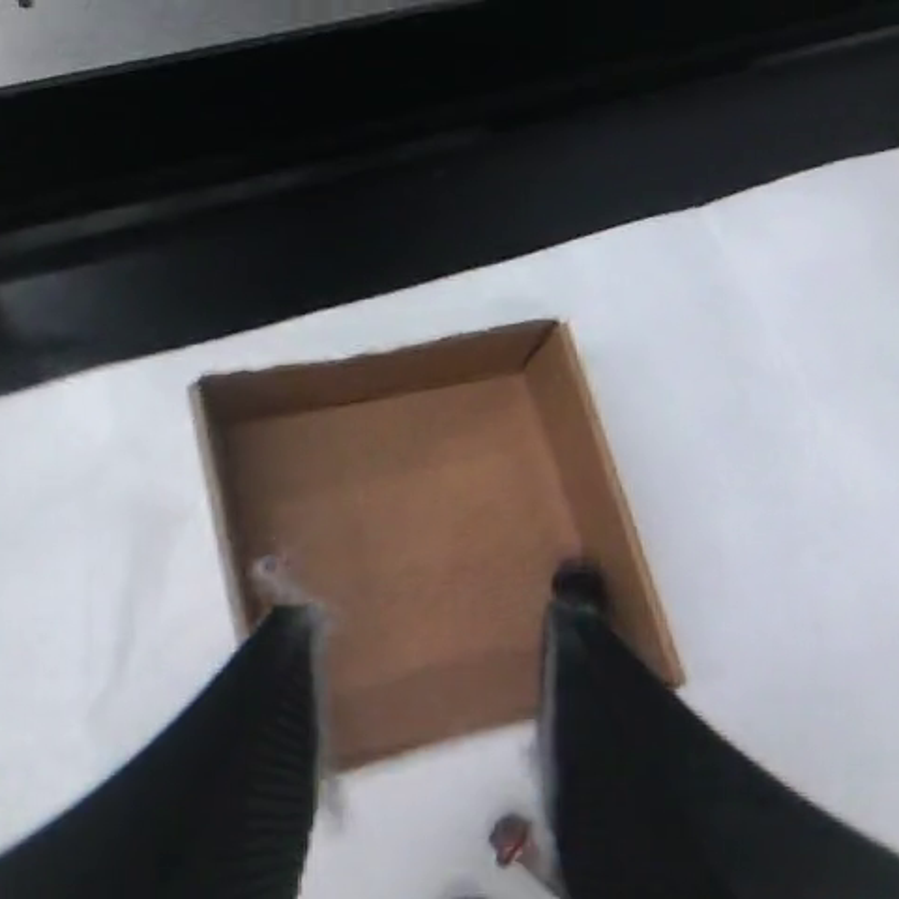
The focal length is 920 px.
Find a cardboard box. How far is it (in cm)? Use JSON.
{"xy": [422, 482], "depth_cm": 39.5}
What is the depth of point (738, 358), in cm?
43.4
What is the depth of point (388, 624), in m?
0.374
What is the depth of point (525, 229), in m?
0.443
